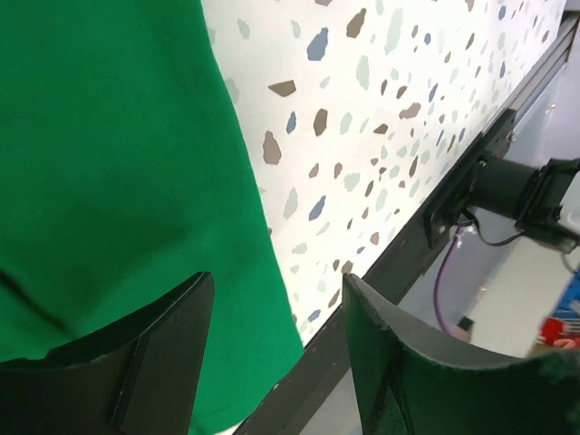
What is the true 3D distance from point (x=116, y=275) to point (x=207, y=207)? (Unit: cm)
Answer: Around 5.0 centimetres.
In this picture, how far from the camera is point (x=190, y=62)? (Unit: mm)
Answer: Around 135 millimetres.
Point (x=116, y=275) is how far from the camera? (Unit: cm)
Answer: Around 15.1 centimetres.
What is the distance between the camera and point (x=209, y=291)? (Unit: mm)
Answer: Around 143 millimetres.
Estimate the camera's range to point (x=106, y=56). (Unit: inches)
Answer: Around 4.5 inches.
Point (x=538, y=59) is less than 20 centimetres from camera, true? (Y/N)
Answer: N.
